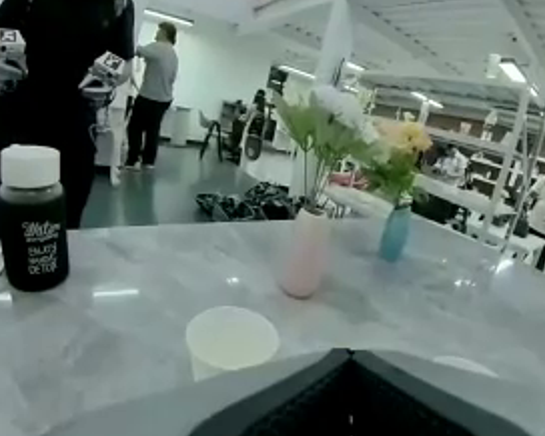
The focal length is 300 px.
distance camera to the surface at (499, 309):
0.445 m
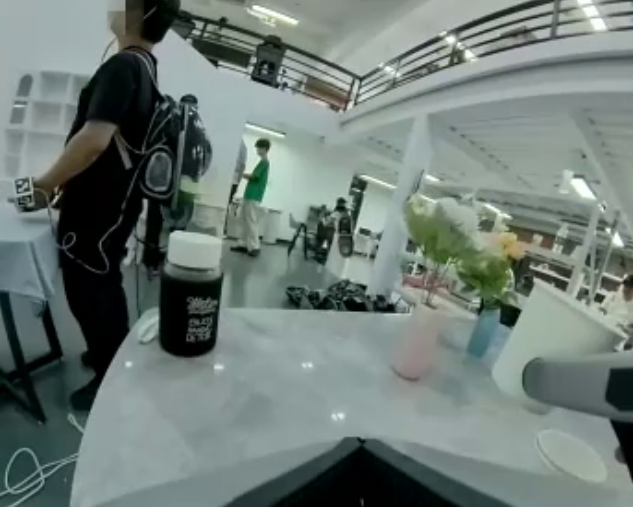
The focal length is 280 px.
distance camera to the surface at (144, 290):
2.311 m
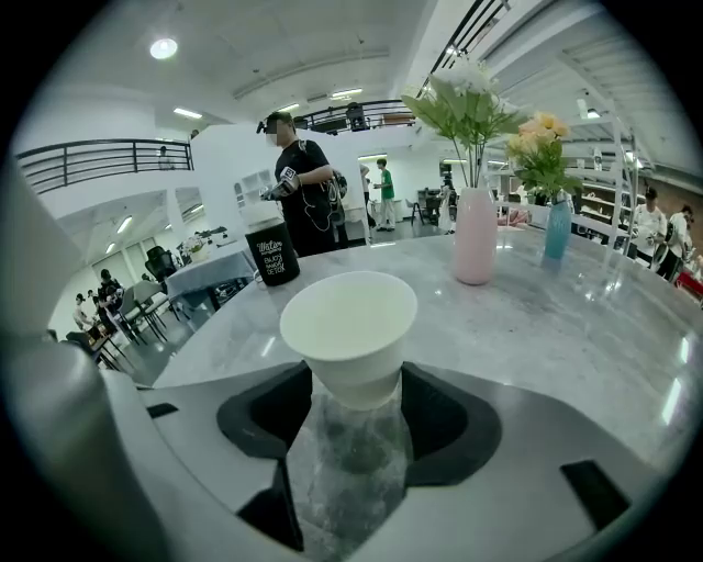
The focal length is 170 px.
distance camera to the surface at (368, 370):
0.074 m
